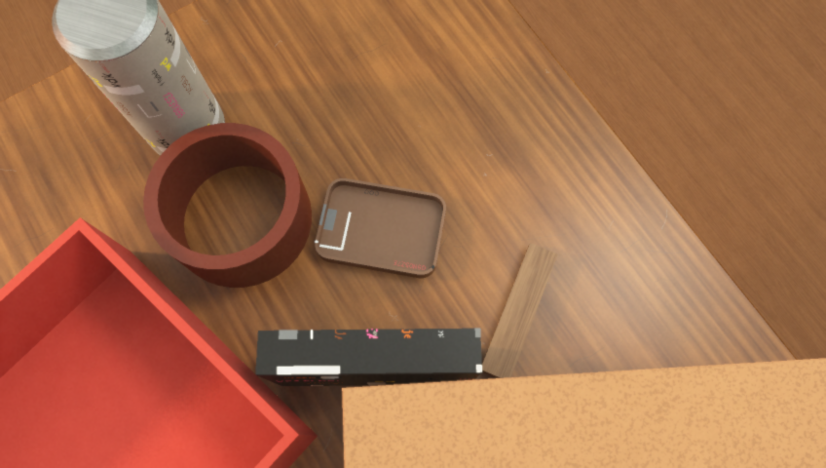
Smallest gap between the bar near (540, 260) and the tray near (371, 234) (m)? 0.050 meters
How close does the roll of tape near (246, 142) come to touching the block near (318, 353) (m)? 0.045 meters
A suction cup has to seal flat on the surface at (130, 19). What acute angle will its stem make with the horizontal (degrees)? 90 degrees
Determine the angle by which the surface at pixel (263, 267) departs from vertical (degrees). 0 degrees
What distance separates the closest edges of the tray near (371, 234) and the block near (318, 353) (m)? 0.044 meters
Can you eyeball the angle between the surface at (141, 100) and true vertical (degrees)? 0 degrees
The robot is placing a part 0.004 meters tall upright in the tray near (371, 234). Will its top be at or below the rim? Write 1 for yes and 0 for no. 1
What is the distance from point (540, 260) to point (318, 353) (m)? 0.158 meters
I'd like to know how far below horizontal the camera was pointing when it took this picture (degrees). 73 degrees
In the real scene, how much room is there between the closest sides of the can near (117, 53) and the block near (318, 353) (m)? 0.141 meters
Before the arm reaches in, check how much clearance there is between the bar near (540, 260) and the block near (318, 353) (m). 0.005 meters
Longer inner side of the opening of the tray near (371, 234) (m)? 0.075 meters
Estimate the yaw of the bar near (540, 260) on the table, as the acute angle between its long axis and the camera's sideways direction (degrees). 67 degrees
